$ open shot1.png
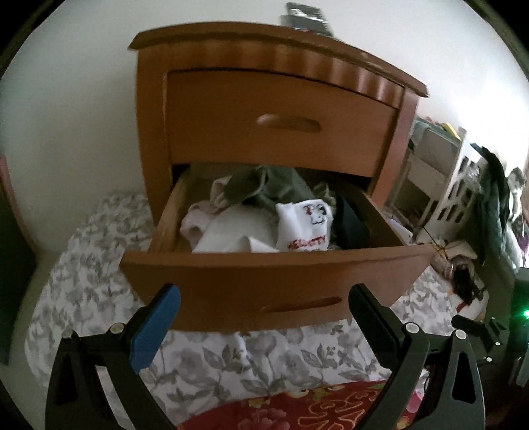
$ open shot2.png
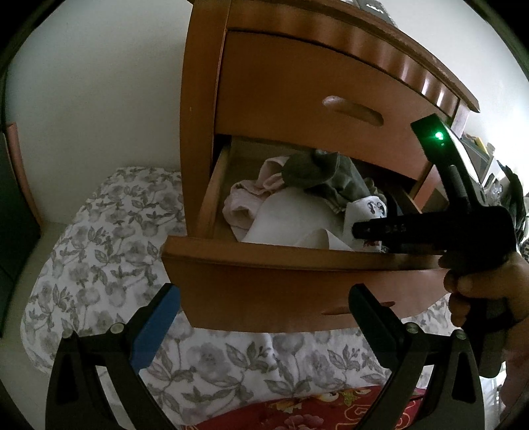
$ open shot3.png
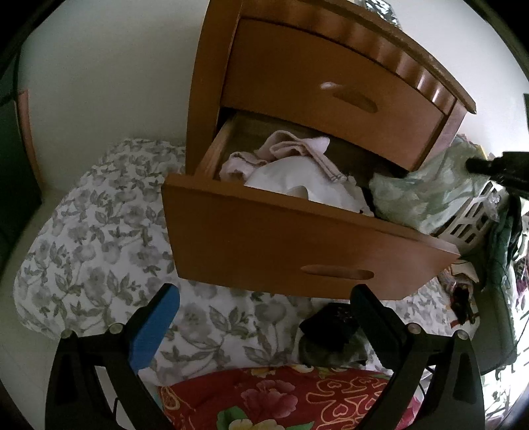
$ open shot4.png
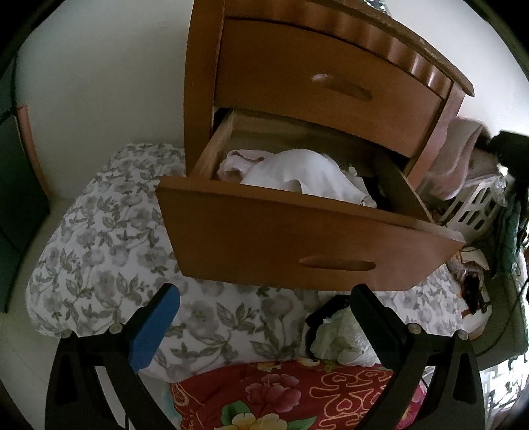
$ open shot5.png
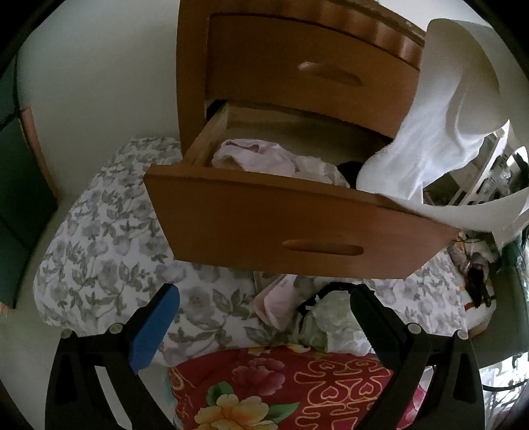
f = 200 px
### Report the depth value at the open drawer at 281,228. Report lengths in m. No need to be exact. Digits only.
0.20

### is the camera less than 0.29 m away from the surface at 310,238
yes

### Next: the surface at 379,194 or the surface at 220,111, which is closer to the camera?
surface at 379,194

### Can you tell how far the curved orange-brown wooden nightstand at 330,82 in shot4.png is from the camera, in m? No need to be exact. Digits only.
0.23

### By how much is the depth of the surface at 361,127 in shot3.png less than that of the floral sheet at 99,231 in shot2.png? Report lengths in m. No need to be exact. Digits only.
0.13

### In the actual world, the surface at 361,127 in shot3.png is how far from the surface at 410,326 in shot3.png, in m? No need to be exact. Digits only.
0.31

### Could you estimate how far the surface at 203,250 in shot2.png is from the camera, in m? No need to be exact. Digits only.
0.12

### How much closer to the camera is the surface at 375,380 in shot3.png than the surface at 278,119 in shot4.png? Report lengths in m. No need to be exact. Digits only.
0.18

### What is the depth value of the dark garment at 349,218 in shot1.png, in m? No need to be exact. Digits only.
0.29

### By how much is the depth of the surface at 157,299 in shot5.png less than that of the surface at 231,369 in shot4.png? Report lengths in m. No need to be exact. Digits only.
0.16

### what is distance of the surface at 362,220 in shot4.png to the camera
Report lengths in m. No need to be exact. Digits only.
0.16

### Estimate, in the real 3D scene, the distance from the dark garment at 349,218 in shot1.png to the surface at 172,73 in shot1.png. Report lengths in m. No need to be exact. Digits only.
0.34

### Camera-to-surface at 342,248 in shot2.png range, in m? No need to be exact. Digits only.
0.17

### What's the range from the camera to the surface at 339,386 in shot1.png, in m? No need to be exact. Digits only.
0.24

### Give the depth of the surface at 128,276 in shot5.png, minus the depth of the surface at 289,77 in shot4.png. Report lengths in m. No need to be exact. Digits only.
0.11

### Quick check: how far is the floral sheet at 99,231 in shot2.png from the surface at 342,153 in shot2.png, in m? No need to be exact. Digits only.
0.58

